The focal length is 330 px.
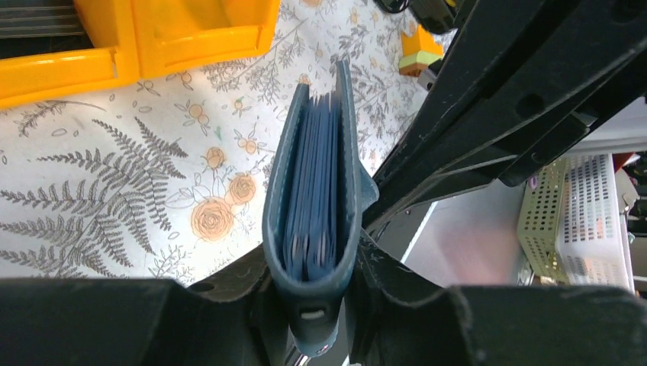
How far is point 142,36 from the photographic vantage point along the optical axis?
212mm

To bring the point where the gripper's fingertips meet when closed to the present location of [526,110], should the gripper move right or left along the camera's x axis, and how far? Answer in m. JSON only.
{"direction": "right", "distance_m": 0.071}

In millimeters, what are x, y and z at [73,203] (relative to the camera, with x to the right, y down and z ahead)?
(-179, 12, 230)

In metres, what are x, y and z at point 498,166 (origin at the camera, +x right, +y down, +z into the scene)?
(0.084, -0.010, 0.157)

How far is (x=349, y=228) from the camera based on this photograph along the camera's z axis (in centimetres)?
7.8

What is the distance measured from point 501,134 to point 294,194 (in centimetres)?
8.0

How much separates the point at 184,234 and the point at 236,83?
0.493 ft

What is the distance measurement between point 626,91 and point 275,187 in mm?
136

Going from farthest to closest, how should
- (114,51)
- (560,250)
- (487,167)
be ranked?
(560,250) > (114,51) > (487,167)

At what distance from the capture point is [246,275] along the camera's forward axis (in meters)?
0.081

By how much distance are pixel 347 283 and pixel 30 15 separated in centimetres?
26.7

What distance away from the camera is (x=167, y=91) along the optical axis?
0.903 ft

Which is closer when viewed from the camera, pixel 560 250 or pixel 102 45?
pixel 102 45

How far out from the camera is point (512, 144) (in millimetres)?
144

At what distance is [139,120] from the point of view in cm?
26.0

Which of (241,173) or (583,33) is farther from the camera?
(241,173)

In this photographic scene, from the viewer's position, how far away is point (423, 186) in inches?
5.52

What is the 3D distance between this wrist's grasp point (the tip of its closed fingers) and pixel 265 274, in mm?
67

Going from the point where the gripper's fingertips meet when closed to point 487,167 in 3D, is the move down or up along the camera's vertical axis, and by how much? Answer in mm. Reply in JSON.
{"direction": "up", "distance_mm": 28}

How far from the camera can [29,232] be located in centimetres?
21.4

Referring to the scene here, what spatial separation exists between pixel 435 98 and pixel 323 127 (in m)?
0.053

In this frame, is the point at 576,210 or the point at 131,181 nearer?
the point at 131,181

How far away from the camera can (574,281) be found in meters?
0.719

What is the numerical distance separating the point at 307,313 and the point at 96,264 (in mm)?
227

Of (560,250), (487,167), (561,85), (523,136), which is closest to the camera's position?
(561,85)

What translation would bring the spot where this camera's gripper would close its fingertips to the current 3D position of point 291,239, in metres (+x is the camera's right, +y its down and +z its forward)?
(-0.006, -0.006, -0.073)

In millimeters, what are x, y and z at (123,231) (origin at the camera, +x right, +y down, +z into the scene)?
(-154, 34, 250)
